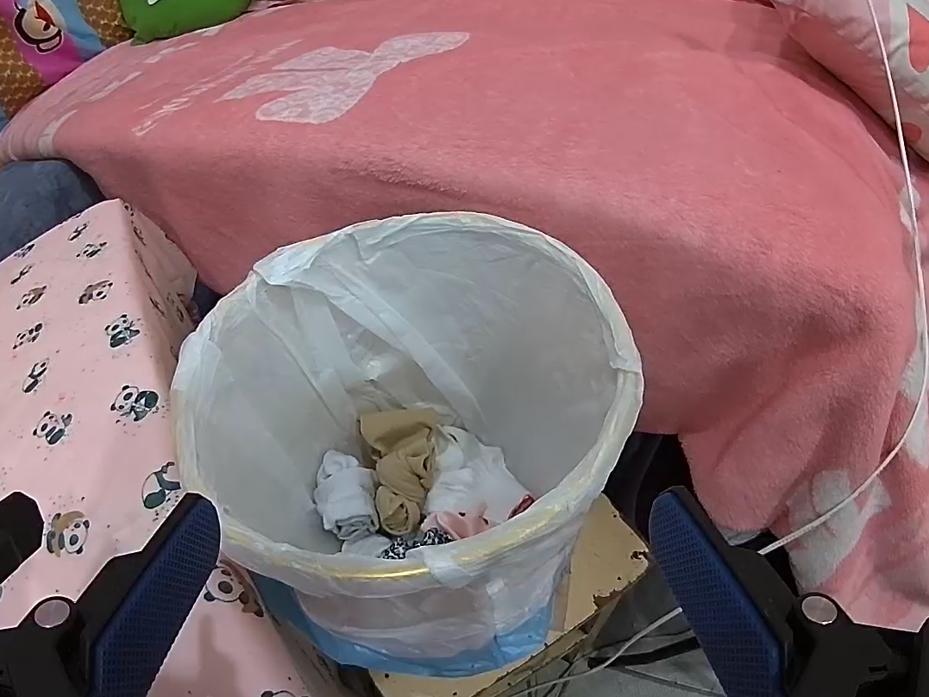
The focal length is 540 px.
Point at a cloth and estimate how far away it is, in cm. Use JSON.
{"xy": [343, 495], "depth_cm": 39.3}
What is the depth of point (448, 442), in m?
0.441
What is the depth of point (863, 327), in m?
0.238
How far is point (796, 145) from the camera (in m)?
0.321
